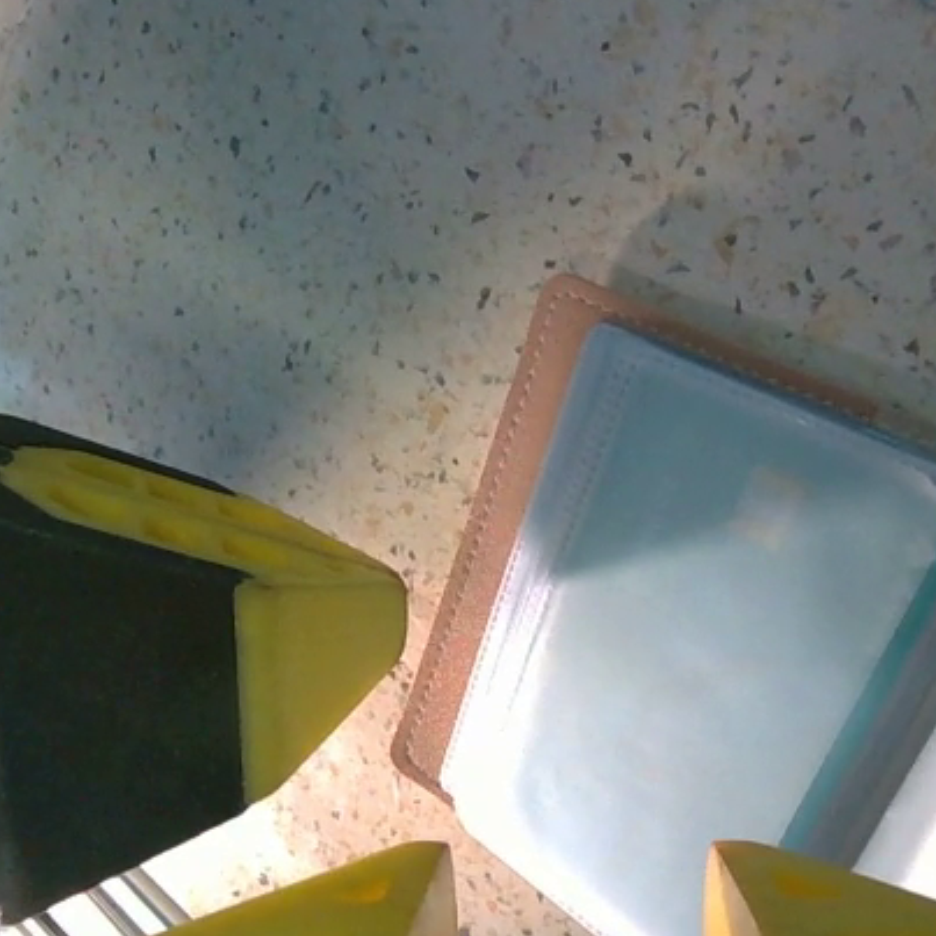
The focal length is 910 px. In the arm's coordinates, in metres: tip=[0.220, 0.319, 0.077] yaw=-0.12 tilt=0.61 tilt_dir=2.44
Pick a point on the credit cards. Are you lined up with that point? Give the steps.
Credit cards: at (906, 681)
Spot straight below the gripper: (752, 736)
Offset right in the image: about 0.022 m
Offset up in the image: about 0.011 m
Image right, in the arm's axes = (cos(yaw), sin(yaw)) = (cos(-0.12), sin(-0.12)) = (0.993, -0.120)
Image up, in the arm's axes = (-sin(yaw), cos(yaw)) = (0.120, 0.993)
Move = offset right * image right + offset up * image up = 0.022 * (0.993, -0.120) + 0.011 * (0.120, 0.993) = (0.023, 0.008) m
New position = tip + move = (0.220, 0.319) + (0.023, 0.008) = (0.243, 0.327) m
Distance to move = sqrt(0.023^2 + 0.008^2) = 0.024 m
Lined up (within 0.02 m)? 0.024 >= 0.02, so no
